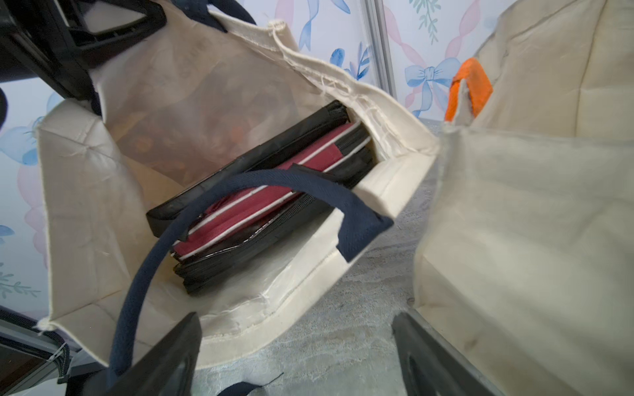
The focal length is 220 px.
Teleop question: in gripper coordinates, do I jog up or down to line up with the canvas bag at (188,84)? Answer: You'd move up.
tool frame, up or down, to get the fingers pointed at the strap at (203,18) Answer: Go up.
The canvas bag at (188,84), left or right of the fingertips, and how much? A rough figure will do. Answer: Estimate: 13 cm to the left.
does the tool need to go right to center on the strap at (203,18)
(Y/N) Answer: N
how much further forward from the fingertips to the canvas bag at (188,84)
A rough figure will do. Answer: Estimated 20 cm.
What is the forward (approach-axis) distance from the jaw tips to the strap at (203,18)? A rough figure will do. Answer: Looks like 17 cm.
